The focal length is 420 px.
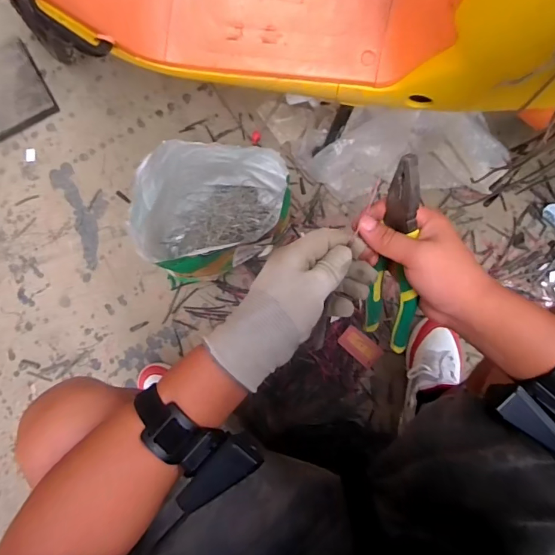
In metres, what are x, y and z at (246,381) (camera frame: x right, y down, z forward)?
(-0.025, 0.084, 0.338)

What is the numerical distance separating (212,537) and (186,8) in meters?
0.724

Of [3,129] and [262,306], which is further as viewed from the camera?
[3,129]

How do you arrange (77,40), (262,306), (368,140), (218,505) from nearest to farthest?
(262,306) < (218,505) < (77,40) < (368,140)

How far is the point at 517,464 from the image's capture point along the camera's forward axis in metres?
0.421

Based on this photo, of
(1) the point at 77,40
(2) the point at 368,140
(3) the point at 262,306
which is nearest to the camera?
(3) the point at 262,306

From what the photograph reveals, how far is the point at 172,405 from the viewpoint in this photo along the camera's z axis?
0.320 meters

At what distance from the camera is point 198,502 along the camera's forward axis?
0.330 m

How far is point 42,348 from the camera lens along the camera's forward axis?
0.876 meters

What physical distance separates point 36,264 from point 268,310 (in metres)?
0.751

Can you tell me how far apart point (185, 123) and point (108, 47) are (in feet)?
0.950

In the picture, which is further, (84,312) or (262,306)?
(84,312)

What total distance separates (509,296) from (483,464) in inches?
8.44

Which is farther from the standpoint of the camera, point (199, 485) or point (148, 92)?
point (148, 92)

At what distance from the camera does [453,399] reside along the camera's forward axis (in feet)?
1.735

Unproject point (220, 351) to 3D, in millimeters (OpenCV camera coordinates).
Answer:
(-44, 57, 321)

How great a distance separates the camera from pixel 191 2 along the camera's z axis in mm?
659

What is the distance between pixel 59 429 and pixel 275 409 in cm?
53.8

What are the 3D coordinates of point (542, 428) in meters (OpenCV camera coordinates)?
(0.219, 0.125, 0.347)

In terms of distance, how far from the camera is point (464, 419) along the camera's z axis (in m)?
0.492

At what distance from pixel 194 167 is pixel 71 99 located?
1.298 feet

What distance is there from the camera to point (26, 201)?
903 millimetres

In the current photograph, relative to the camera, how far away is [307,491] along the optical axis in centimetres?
51.9
